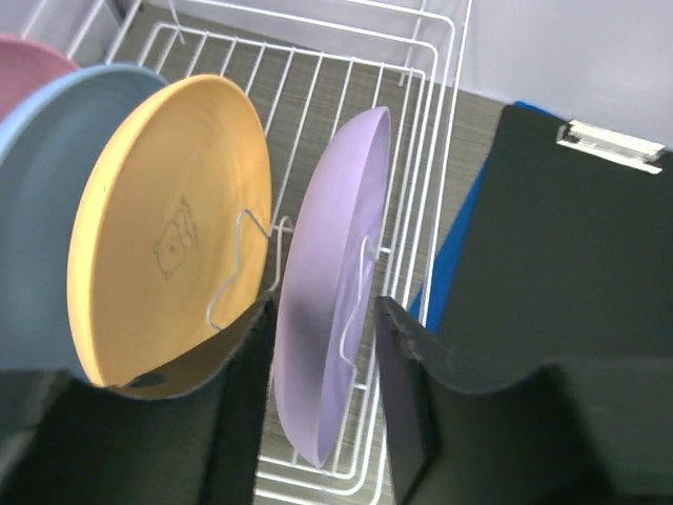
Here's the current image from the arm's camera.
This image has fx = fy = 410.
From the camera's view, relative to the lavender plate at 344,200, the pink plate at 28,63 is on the left.
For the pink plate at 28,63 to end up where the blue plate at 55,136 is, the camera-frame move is 3.8 cm right, 5.1 cm down and 3.4 cm back.
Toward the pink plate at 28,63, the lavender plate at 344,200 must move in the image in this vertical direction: up.
